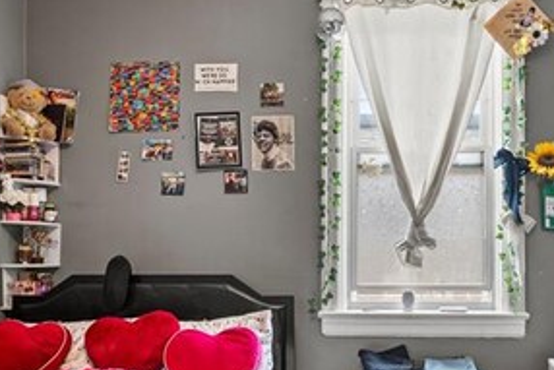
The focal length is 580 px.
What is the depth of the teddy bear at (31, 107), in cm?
305.7
